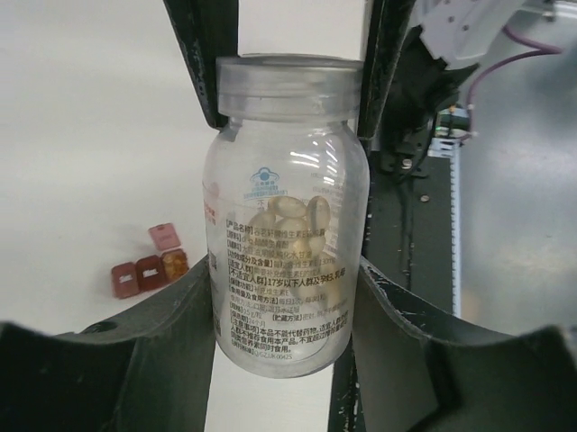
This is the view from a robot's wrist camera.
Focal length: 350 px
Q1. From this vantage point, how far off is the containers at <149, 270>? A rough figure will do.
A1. approx. 41 centimeters

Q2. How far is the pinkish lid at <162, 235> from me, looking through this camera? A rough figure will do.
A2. approx. 40 centimeters

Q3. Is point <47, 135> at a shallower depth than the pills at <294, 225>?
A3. no

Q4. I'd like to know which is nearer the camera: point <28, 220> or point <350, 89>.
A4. point <350, 89>

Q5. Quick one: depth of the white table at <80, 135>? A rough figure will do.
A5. approx. 47 centimeters

